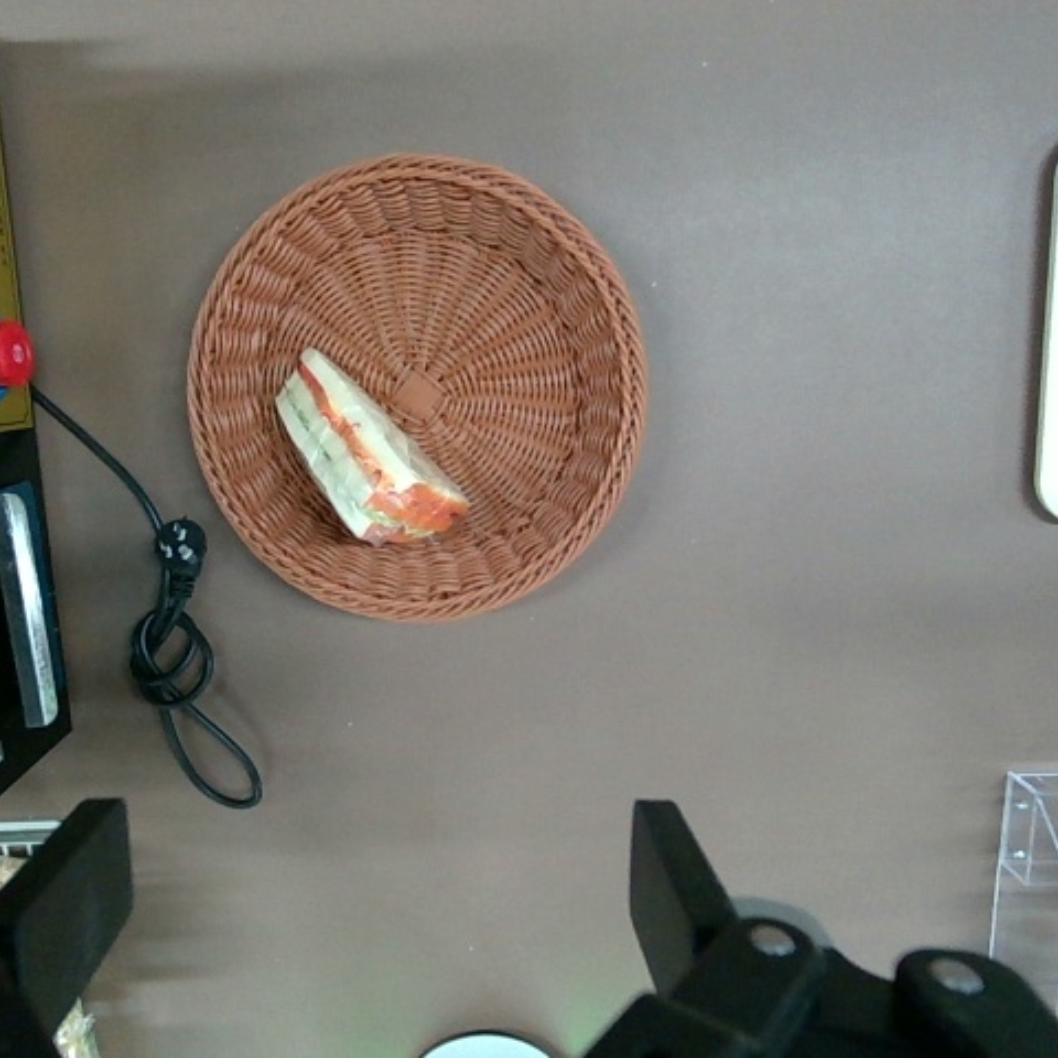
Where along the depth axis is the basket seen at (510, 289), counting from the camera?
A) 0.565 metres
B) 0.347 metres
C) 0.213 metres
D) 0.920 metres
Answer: A
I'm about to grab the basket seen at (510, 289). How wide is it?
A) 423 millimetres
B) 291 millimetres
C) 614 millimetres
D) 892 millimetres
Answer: B
